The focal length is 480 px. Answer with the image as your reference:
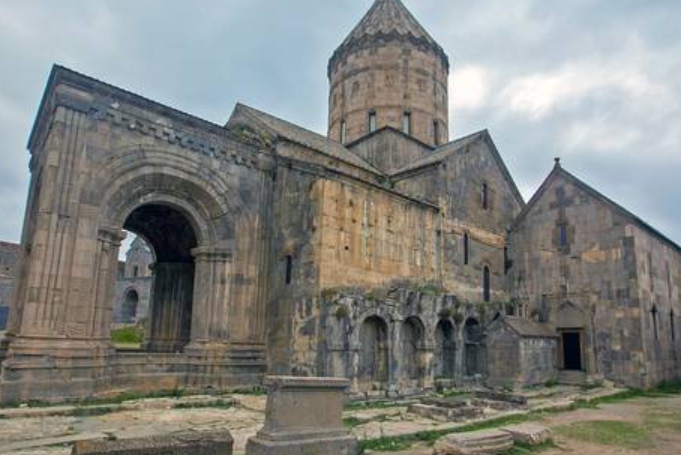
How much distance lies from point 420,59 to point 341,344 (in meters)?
17.5

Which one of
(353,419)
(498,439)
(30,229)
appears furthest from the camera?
(30,229)

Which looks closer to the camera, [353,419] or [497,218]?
[353,419]

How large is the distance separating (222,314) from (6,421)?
620 centimetres

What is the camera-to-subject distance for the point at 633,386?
16.4 m

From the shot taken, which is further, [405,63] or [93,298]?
[405,63]

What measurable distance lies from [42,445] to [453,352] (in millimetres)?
12293

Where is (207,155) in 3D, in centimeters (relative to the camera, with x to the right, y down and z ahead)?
(-405, -221, 1505)

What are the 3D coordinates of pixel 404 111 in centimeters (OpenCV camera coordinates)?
(327, -585, 2428)

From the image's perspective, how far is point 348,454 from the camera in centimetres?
619

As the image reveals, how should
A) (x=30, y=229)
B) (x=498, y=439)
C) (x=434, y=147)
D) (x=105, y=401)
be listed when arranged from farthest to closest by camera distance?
1. (x=434, y=147)
2. (x=30, y=229)
3. (x=105, y=401)
4. (x=498, y=439)

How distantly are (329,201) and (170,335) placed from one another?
27.0 ft

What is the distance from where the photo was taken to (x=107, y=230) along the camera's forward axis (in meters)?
12.7

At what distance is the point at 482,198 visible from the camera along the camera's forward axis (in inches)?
826

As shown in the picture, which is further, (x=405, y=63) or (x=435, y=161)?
(x=405, y=63)

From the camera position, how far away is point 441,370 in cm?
1595

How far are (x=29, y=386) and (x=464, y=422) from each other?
30.5 ft

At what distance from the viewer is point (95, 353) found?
11831 millimetres

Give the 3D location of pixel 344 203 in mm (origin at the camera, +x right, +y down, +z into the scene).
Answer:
(143, -741, 14846)

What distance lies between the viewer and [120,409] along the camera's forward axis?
1032 centimetres

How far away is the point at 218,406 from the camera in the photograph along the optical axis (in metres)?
11.4

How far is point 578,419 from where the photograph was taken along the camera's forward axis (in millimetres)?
10422

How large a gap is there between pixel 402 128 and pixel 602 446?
61.1 feet
